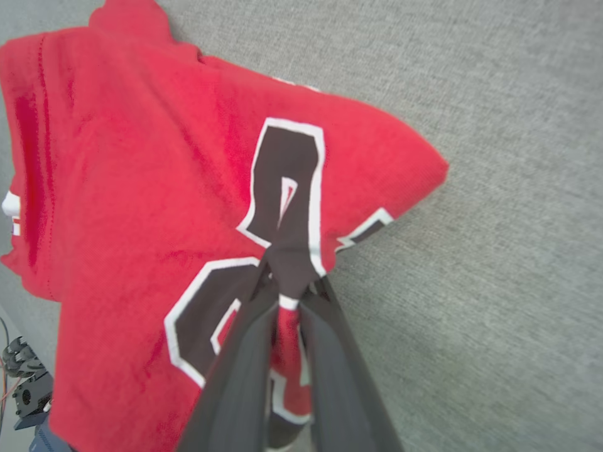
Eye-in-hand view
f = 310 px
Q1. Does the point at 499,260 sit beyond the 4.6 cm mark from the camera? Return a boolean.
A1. True

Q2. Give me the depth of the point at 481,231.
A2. Around 11 cm

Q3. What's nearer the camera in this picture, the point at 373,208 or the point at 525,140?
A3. The point at 373,208

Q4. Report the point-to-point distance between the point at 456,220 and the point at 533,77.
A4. Around 6 cm

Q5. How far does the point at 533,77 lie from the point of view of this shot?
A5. Around 11 cm

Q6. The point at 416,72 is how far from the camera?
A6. Around 13 cm

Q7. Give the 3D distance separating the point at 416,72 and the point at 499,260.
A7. Around 8 cm

